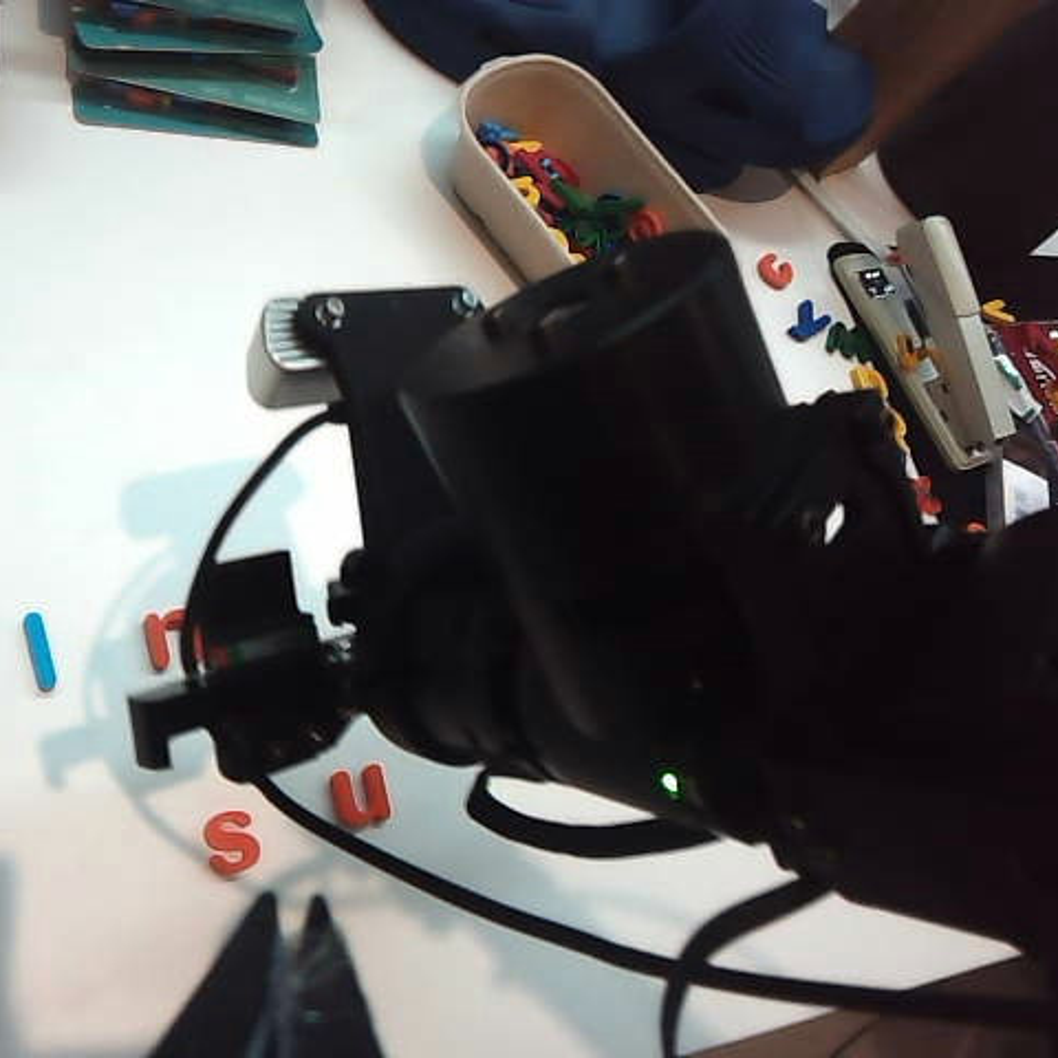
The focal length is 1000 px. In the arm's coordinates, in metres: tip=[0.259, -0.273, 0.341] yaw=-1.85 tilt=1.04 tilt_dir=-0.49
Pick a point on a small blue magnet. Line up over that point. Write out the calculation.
Small blue magnet: at (38, 640)
Spot straight below the gripper: (58, 1029)
Offset right in the picture ≈ -0.033 m
Offset up in the picture ≈ 0.136 m
Picture right, in the arm's axes = (cos(yaw), sin(yaw)) = (cos(-1.85), sin(-1.85)) = (-0.276, -0.961)
Picture up, in the arm's axes = (-sin(yaw), cos(yaw)) = (0.961, -0.276)
Move = offset right × picture right + offset up × picture up = -0.033 × (-0.276, -0.961) + 0.136 × (0.961, -0.276) = (0.140, -0.006) m
New position = tip + move = (0.259, -0.273) + (0.140, -0.006) = (0.399, -0.279) m
Distance to move = √(0.140² + (-0.006)²) = 0.140 m
Lined up before the move (within 0.02 m)? 0.140 ≥ 0.02, so no
